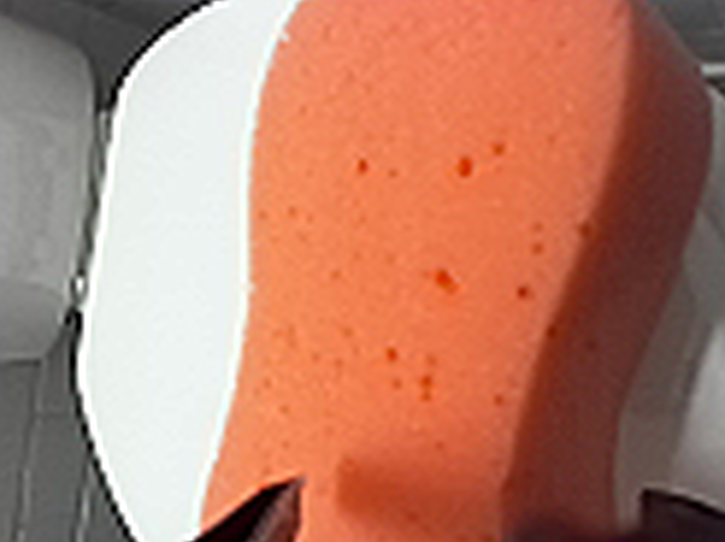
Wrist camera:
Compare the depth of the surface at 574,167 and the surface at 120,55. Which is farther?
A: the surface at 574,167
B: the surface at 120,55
B
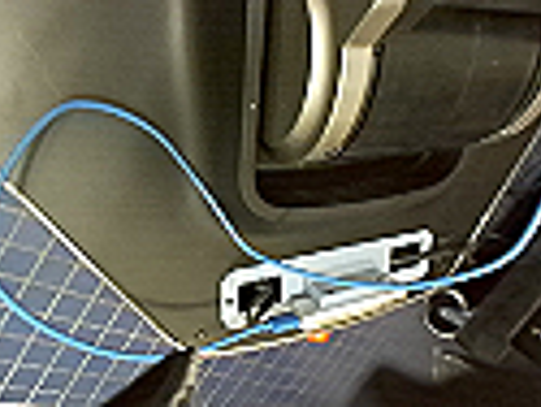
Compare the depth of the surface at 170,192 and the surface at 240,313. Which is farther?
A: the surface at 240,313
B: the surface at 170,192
A
